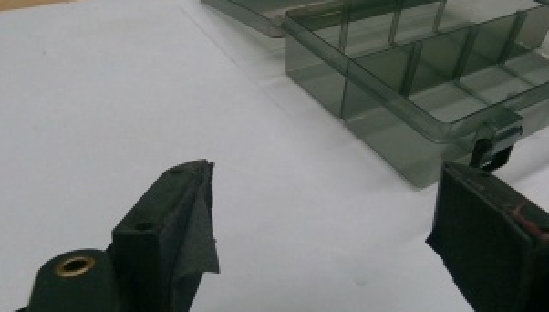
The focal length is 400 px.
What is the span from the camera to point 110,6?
34.0 cm

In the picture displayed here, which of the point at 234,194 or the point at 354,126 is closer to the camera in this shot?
the point at 234,194

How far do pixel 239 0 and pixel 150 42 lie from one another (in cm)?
10.1

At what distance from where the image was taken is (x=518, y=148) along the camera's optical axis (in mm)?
218

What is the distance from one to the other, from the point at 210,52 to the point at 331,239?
0.178m

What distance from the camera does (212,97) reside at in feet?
0.800

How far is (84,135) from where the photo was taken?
21.3 centimetres

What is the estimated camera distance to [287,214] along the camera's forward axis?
0.176 meters

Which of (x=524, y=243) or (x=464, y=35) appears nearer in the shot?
(x=524, y=243)

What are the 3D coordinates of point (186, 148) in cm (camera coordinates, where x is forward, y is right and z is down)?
(20.8, -4.6, -0.4)

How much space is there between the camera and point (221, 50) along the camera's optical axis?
0.949ft

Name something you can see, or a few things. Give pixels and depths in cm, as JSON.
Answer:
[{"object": "compartment box", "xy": [462, 62], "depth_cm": 25.6}]

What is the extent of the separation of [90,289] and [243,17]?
0.846 ft

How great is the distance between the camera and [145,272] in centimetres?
6.8

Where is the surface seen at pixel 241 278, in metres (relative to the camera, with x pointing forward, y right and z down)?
(0.151, -0.013, 0.047)

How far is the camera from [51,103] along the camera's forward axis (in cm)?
23.4

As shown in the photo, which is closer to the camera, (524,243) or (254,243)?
(524,243)

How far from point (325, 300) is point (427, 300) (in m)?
0.039
